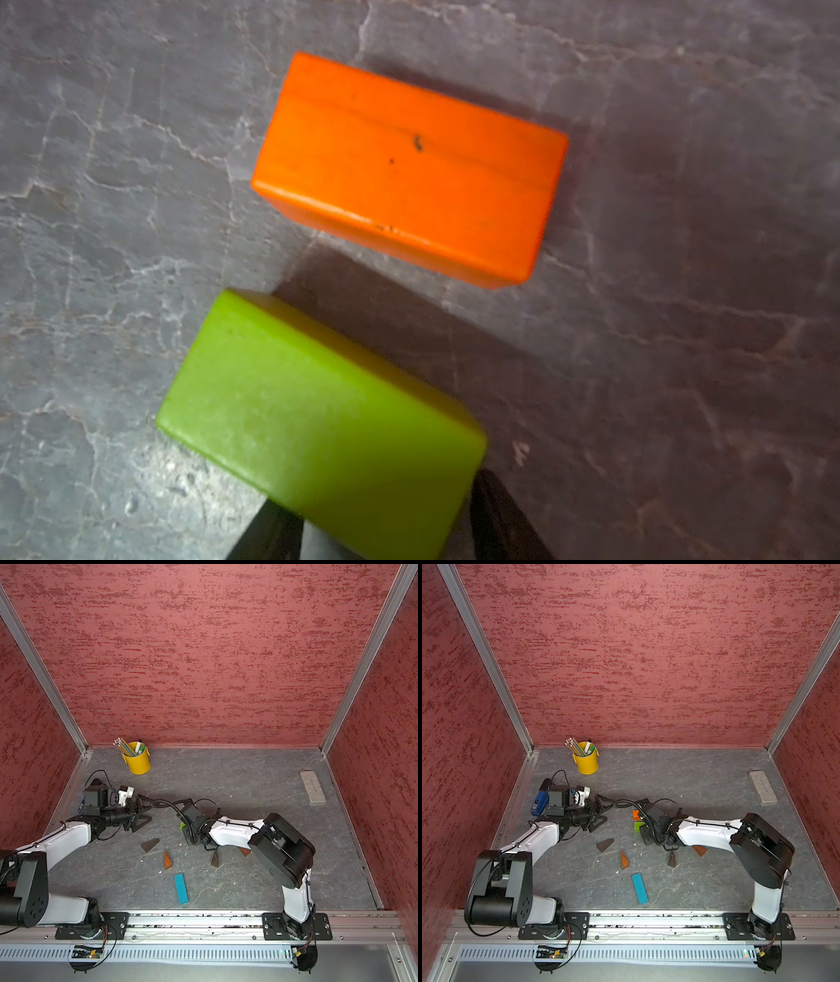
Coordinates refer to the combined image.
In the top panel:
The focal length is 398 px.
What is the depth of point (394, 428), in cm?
7.6
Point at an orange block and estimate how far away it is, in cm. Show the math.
Pixel: (411, 166)
Opposite edges: (267, 129), (548, 218)
Size in the image = sqrt((548 - 267)^2 + (218 - 129)^2) = 295 px
True size: about 5.9 cm
Depth = focal length * true size / size in the image = 398 * 5.9 / 295 = 8.0 cm
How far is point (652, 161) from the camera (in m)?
0.108
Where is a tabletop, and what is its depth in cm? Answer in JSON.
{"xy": [5, 172], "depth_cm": 11.7}
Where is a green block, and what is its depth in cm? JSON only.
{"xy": [319, 437], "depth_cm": 7.7}
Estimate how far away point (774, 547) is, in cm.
9.8
